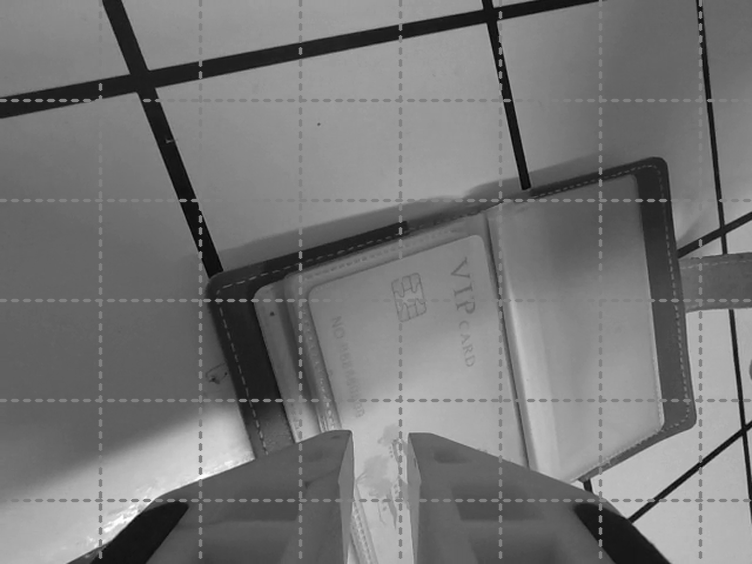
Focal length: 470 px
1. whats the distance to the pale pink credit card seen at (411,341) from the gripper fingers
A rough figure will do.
36 millimeters
